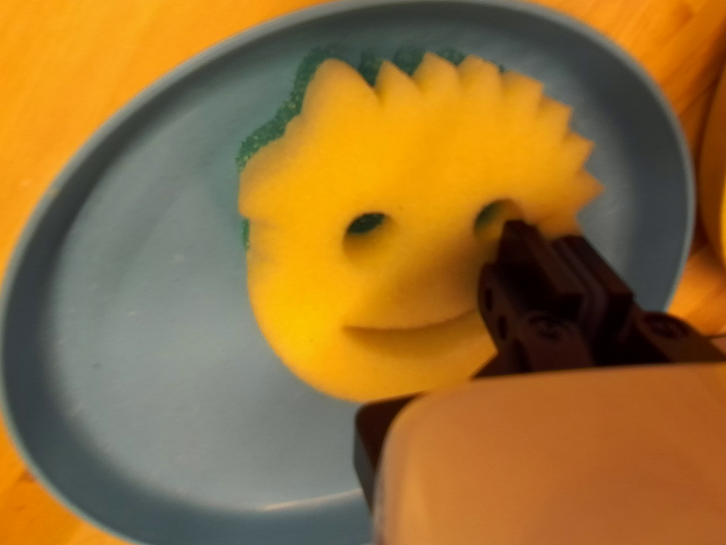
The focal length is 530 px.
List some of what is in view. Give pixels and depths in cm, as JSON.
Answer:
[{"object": "round blue plate", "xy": [128, 333], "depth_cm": 17.6}]

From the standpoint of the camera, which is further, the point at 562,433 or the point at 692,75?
the point at 692,75

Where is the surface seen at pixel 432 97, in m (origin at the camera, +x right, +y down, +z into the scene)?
(0.016, -0.040, 0.125)

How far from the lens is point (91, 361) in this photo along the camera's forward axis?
0.579 ft

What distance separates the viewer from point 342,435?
0.805ft

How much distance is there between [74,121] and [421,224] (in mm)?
96

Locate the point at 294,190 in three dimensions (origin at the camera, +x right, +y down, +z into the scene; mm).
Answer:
(-16, -19, 125)

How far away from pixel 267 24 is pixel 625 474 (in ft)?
0.350

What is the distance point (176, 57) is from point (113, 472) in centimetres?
15.8

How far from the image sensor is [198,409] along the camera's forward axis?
20.7 cm

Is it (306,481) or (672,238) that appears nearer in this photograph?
(672,238)

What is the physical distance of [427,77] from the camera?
0.125 metres

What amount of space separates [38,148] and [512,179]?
12.6 centimetres

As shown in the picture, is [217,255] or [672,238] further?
[672,238]

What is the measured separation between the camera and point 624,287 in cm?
12.2

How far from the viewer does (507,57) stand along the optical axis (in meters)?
0.165

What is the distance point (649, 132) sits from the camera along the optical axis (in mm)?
185

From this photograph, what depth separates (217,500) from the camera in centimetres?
23.9
